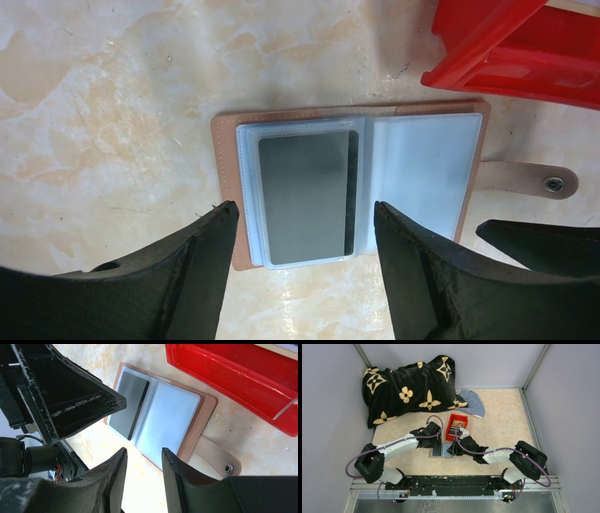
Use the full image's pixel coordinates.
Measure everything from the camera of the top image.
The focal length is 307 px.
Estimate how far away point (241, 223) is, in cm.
18.9
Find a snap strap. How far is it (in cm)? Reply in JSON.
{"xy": [527, 180], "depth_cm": 19.7}
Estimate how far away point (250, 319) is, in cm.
22.8
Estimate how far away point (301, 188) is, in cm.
17.5
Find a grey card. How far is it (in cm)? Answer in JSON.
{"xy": [303, 199], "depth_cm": 17.8}
